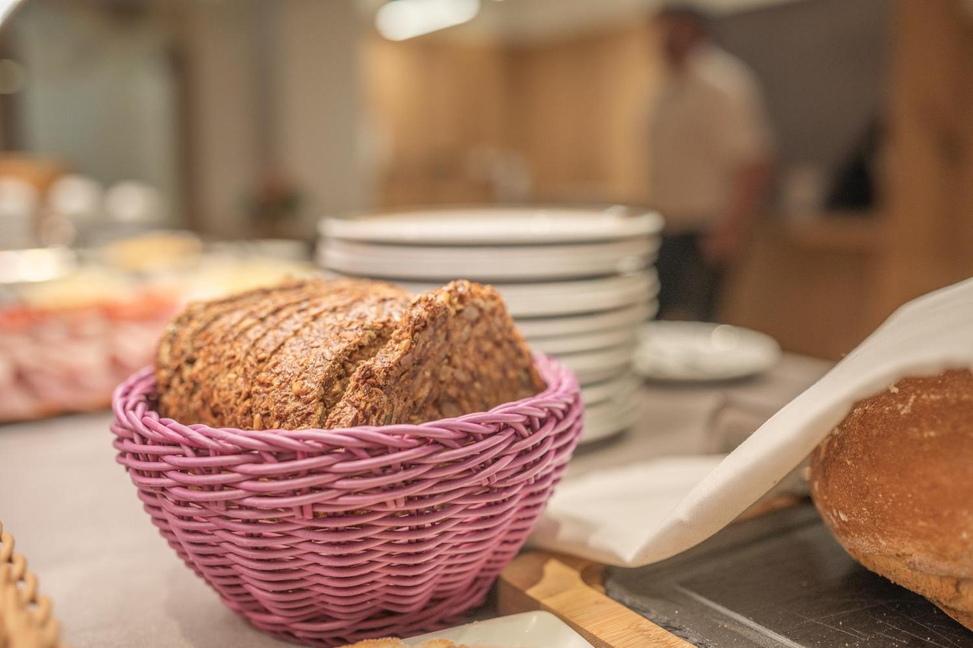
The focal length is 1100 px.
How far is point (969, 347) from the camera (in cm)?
39.6
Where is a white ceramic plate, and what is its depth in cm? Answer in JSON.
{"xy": [494, 227], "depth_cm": 67.2}
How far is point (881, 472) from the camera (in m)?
0.458
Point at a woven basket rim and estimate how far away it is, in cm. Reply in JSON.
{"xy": [505, 412], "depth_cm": 44.3}
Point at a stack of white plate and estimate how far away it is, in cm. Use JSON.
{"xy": [531, 274], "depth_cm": 64.7}
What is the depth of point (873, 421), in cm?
46.6
